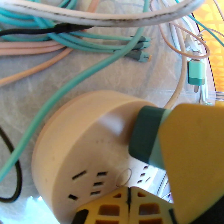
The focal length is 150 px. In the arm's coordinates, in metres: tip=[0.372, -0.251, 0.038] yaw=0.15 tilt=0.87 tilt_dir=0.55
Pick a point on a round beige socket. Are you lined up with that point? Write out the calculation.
Round beige socket: pixel (76, 140)
Where the gripper would land if it went straight down: (90, 170)
Gap right in the picture ≈ -0.033 m
Gap up in the picture ≈ 0.042 m
Picture right, in the arm's axes = (cos(yaw), sin(yaw)) = (cos(0.15), sin(0.15)) = (0.989, 0.149)
Picture up, in the arm's axes = (-sin(yaw), cos(yaw)) = (-0.149, 0.989)
Move = gap right × picture right + gap up × picture up = -0.033 × (0.989, 0.149) + 0.042 × (-0.149, 0.989) = (-0.039, 0.037) m
Goal = tip + move = (0.372, -0.251) + (-0.039, 0.037) = (0.333, -0.214) m
Length of the move = √((-0.039)² + 0.037²) = 0.054 m
Lined up (within 0.02 m)? 0.054 ≥ 0.02, so no
